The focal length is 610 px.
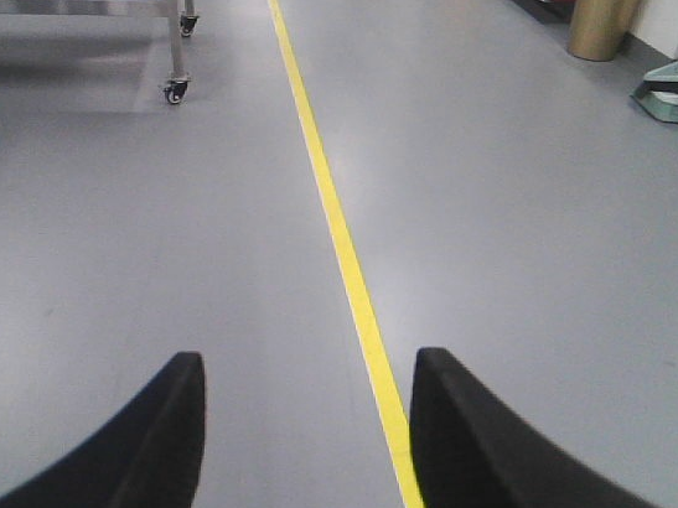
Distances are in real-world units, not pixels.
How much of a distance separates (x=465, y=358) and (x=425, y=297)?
0.214 metres

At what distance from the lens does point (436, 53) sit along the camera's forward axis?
297.2 cm

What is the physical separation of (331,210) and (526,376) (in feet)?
2.499

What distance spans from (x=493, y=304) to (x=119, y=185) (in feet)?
3.890

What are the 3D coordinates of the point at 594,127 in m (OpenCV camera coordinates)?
(1.011, -0.506, 2.481)

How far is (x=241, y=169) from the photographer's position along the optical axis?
2.042 meters

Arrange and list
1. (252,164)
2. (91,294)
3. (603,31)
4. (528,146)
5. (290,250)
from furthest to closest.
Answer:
(603,31) > (528,146) > (252,164) > (290,250) > (91,294)

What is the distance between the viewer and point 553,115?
8.324 feet

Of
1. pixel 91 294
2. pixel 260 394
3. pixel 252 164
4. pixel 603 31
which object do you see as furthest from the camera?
pixel 603 31

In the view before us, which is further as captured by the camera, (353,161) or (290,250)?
(353,161)

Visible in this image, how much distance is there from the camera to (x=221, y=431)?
1.252 metres

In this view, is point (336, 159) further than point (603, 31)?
No

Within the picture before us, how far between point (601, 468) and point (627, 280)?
0.654m

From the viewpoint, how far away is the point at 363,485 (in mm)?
1191

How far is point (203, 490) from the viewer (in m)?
1.156

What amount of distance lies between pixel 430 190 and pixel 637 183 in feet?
2.410

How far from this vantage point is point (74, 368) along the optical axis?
134.6 cm

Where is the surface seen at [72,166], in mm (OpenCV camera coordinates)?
(-874, -287, 1974)

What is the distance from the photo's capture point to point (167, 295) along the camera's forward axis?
5.074ft

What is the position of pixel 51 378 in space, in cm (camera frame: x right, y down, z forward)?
(-62.4, 27.1, 131.9)

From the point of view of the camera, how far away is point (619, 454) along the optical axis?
51.23 inches

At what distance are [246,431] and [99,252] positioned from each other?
712 millimetres
